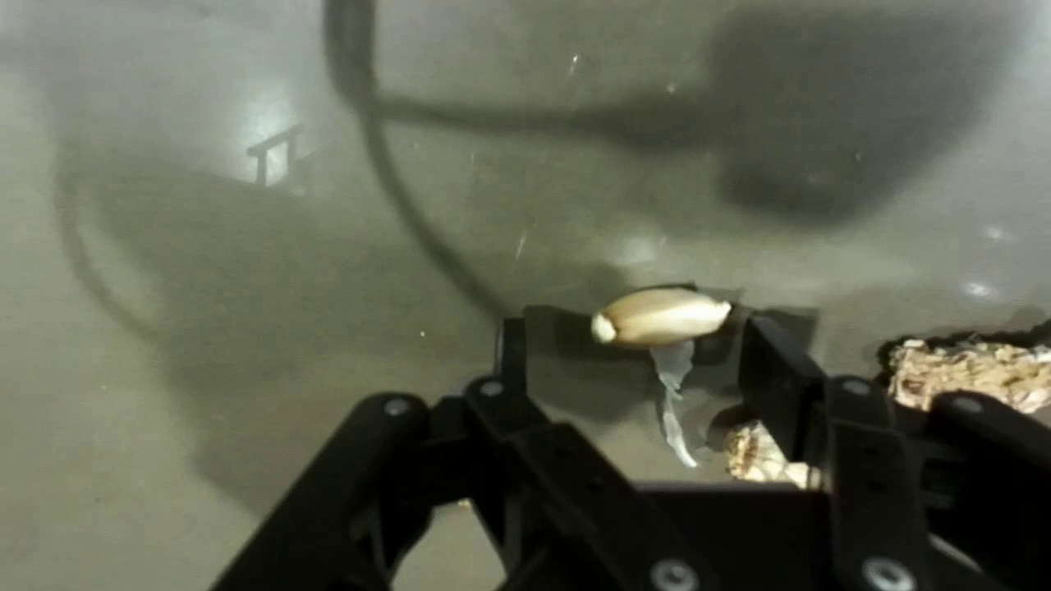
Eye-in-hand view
I'd like to know the width of the pale garlic clove.
Answer: Edge to edge, the pale garlic clove spans 0.016 m.
Before I go further, how long is the pale garlic clove?
Answer: Tip to tip, the pale garlic clove measures about 0.038 m.
